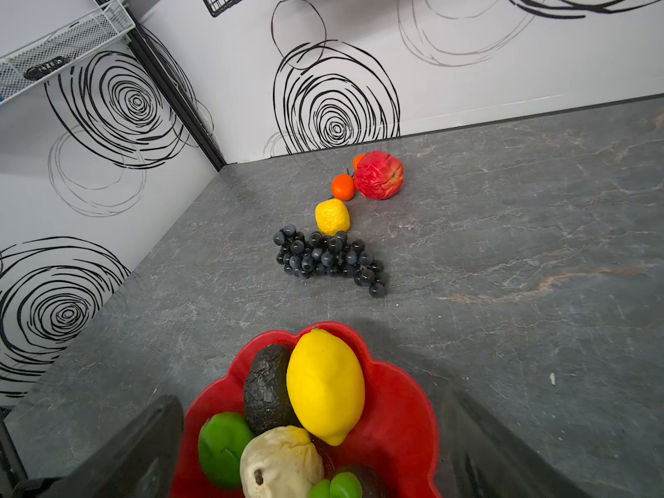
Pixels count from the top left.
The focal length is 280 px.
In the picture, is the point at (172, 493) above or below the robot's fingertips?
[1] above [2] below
2

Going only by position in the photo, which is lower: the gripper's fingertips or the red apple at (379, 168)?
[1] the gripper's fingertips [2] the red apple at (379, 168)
1

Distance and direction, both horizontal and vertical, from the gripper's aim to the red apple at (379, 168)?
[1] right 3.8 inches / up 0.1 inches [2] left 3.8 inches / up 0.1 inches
1

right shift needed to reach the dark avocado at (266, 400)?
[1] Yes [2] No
2

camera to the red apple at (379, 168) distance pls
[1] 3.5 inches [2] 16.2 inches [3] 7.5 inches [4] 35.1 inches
2

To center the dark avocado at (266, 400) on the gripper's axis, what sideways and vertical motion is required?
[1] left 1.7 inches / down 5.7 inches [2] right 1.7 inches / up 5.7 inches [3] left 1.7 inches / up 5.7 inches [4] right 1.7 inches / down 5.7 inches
1

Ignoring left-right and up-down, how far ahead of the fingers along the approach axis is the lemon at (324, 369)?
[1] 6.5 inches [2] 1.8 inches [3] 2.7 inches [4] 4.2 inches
4

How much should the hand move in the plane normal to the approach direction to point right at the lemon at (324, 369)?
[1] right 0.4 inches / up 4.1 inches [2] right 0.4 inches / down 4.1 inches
2

